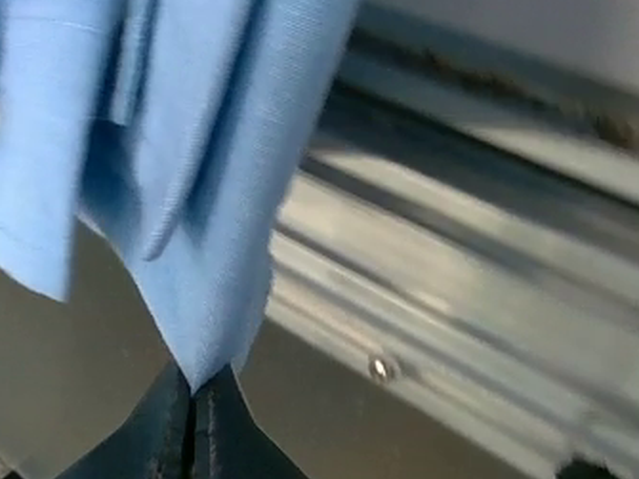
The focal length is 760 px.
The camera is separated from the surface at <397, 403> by 274 millimetres.
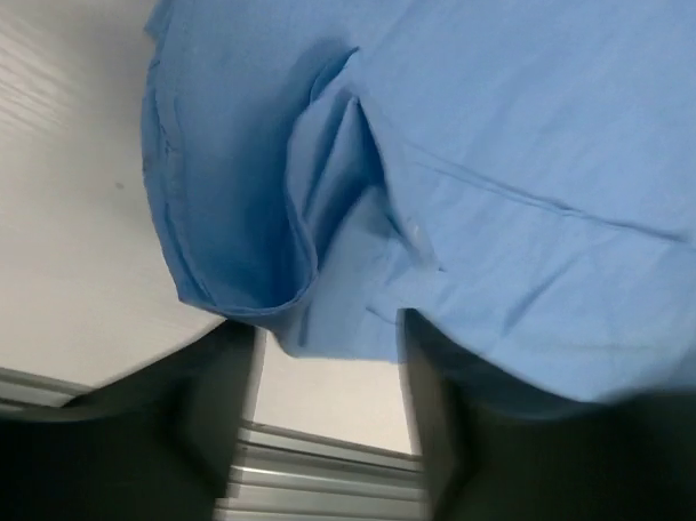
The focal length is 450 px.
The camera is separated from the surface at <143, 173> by 182 millimetres.
